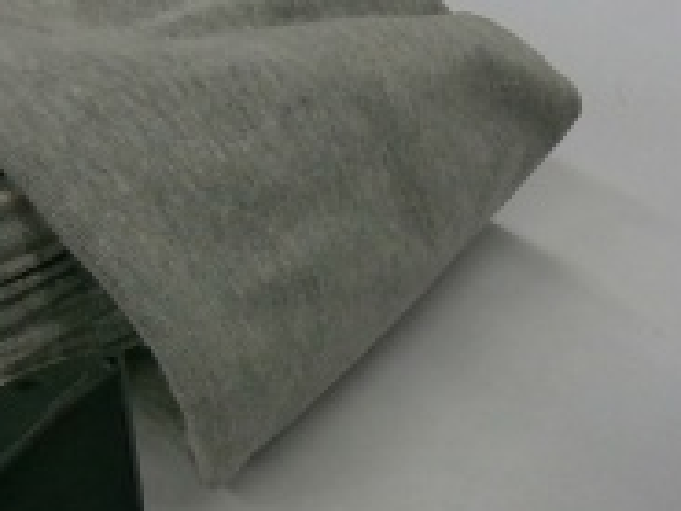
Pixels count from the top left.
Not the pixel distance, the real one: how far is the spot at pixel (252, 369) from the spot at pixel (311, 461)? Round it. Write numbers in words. three centimetres
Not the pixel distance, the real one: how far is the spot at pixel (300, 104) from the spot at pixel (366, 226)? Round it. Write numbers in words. three centimetres
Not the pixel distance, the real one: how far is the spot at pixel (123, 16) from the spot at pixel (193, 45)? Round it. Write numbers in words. three centimetres
